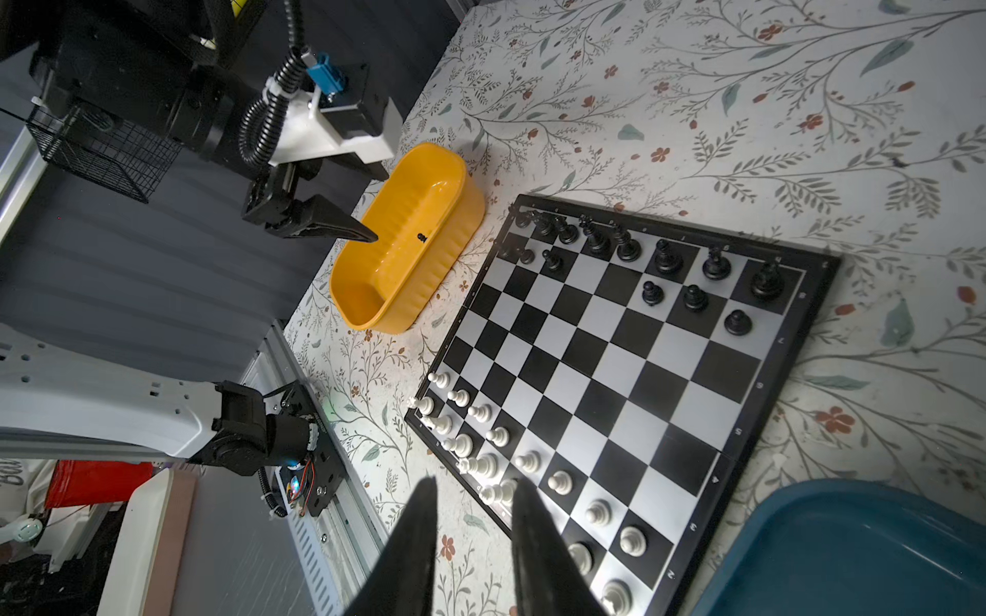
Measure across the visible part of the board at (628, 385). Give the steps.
Actual size ≈ 27.4 cm
Edges: (462, 307), (753, 444)
Size in pixels = √((753 − 462)² + (444 − 307)²) = 322 px
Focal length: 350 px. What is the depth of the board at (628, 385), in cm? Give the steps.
Distance from the camera = focal length × actual size / size in pixels = 350 × 27.4 / 322 = 29.8 cm
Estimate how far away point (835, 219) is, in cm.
24.5
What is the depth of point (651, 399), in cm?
26.1
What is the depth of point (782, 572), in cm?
20.2
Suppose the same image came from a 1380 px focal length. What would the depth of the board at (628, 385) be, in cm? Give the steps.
Distance from the camera = focal length × actual size / size in pixels = 1380 × 27.4 / 322 = 117.4 cm
